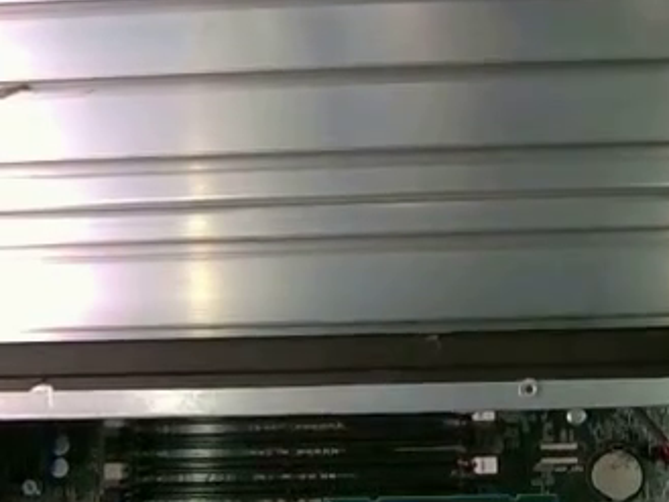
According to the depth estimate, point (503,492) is thirty-two centimetres from the camera.
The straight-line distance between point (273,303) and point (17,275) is twelve centimetres.
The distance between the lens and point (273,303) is thirty-seven centimetres.
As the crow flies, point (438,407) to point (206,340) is six centimetres.
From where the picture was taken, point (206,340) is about nineteen centimetres away.
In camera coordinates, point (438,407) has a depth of nineteen centimetres.
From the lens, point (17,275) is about thirty-nine centimetres away.
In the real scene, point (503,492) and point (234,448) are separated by eleven centimetres, point to point.
